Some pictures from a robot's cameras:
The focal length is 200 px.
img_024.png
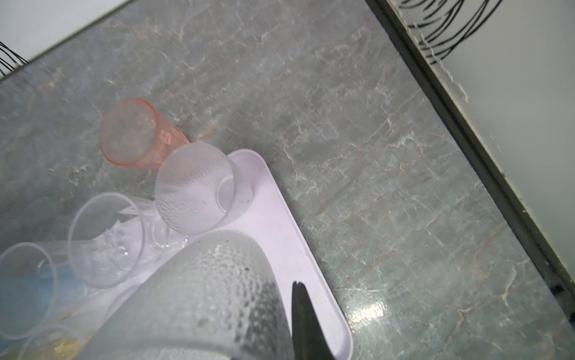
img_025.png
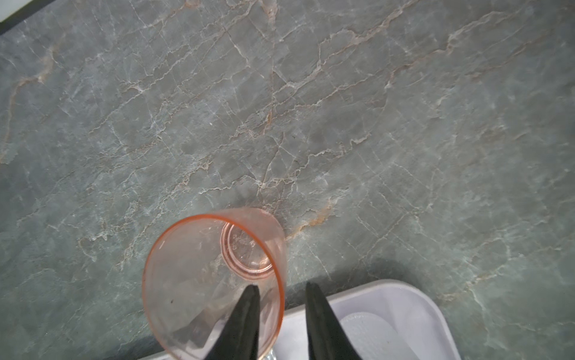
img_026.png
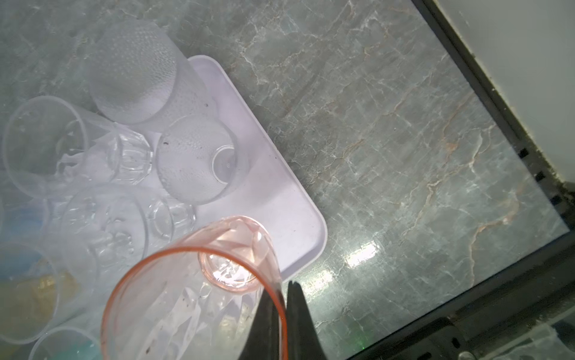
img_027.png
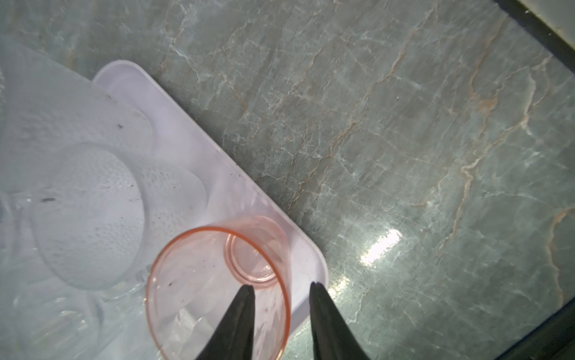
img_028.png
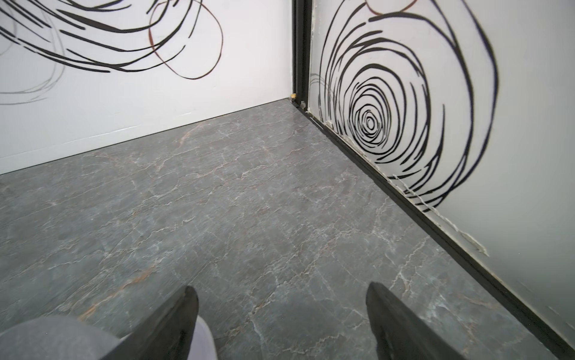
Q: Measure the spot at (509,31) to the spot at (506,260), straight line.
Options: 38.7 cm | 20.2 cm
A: 20.2 cm
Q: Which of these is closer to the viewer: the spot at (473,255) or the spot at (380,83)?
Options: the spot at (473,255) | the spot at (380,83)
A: the spot at (473,255)
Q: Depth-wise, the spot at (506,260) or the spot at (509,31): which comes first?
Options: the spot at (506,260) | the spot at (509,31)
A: the spot at (509,31)
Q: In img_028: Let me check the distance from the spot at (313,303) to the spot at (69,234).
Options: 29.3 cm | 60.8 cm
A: 29.3 cm
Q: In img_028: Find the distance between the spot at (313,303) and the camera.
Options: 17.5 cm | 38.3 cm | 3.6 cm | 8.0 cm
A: 17.5 cm
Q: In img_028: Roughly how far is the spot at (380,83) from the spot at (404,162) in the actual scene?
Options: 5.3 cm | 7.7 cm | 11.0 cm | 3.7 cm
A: 11.0 cm
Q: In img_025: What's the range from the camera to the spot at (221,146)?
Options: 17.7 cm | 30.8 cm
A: 17.7 cm
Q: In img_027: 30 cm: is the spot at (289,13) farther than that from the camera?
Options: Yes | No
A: No
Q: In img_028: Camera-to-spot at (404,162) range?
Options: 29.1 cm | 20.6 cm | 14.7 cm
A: 29.1 cm
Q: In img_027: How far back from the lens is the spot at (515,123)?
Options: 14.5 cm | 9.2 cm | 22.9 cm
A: 14.5 cm
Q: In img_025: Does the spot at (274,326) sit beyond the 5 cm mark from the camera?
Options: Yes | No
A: Yes
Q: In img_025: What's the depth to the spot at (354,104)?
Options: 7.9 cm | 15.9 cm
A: 15.9 cm
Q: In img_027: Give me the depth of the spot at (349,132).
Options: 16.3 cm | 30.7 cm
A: 16.3 cm
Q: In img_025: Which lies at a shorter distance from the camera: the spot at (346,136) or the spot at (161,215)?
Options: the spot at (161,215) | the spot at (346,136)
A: the spot at (346,136)
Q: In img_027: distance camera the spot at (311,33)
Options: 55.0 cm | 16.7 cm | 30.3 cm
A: 16.7 cm
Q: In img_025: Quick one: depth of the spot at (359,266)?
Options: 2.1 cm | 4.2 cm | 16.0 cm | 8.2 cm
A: 16.0 cm
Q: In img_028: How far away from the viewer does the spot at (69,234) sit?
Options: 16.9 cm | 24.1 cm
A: 24.1 cm
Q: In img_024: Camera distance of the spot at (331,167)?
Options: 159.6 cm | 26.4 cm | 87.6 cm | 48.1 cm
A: 26.4 cm
